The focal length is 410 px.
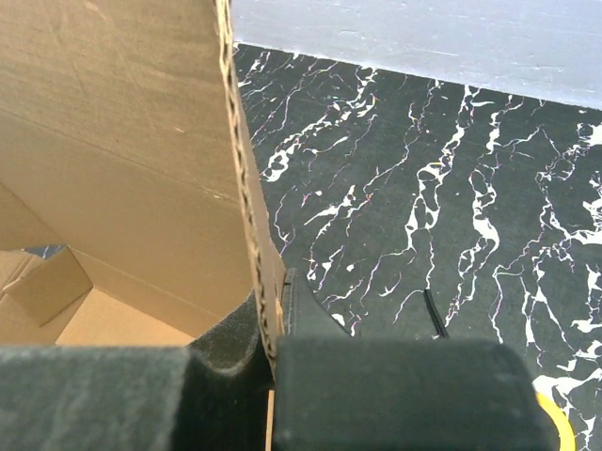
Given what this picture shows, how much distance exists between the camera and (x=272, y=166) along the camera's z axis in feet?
1.456

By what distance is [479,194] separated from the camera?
0.372 meters

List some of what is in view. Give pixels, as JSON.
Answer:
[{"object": "box", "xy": [92, 141]}]

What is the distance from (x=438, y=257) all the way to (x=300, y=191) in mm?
151

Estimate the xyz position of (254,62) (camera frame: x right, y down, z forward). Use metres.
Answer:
(-0.063, -0.222, 0.556)

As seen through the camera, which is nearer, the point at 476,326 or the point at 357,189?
the point at 476,326

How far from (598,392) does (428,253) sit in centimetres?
15.1

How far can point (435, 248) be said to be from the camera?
351 mm

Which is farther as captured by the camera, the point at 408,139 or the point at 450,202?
the point at 408,139

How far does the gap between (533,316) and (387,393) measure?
1.074ft

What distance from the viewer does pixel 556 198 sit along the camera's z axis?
354mm

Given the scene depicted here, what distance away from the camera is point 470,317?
31.4 centimetres

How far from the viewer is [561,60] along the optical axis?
1.276 feet

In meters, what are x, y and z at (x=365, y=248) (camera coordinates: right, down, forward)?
(0.058, 0.021, 0.365)

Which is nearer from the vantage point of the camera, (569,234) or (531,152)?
(569,234)

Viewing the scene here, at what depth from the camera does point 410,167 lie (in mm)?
406

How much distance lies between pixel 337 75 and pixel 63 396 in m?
0.520

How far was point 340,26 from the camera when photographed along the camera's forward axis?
48.9 cm
